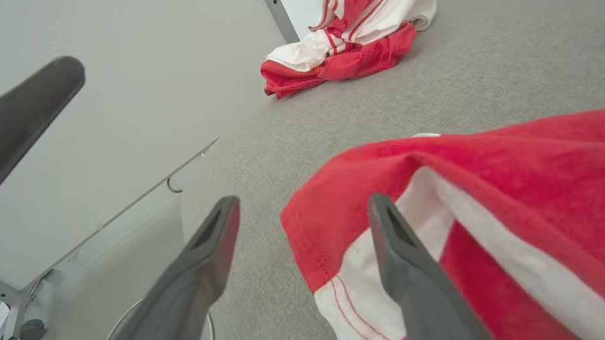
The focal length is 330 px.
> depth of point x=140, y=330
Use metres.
0.062 m.
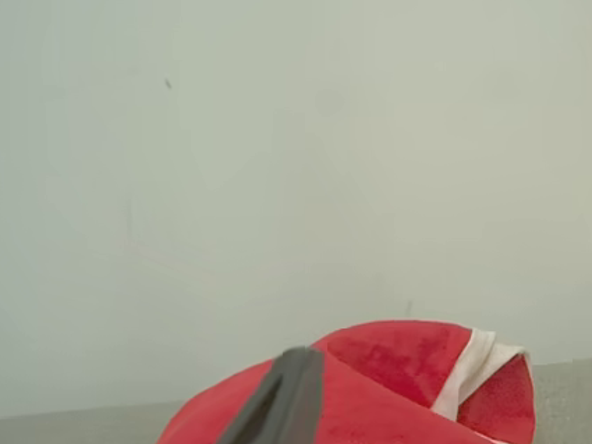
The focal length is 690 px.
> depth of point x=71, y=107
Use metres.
0.761 m.
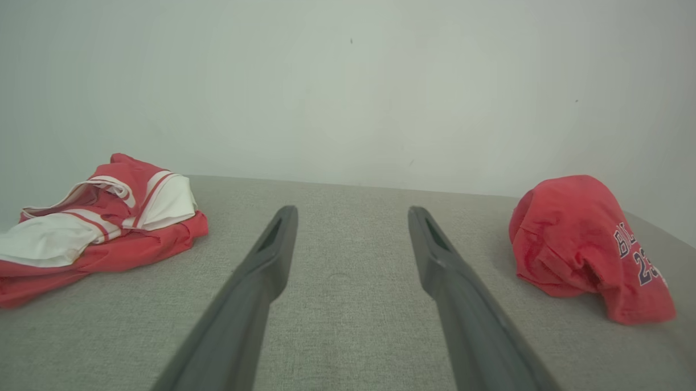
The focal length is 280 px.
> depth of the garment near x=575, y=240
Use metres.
0.260 m.
